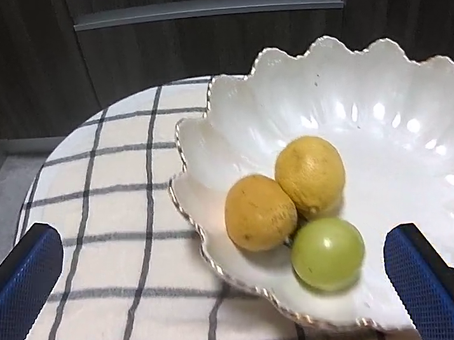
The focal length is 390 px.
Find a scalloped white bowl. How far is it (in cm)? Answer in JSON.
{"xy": [430, 155], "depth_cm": 32.5}
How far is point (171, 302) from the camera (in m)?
0.258
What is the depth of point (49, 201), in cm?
34.2
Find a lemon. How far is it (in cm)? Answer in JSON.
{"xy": [261, 218], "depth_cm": 24.2}
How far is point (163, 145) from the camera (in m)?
0.391
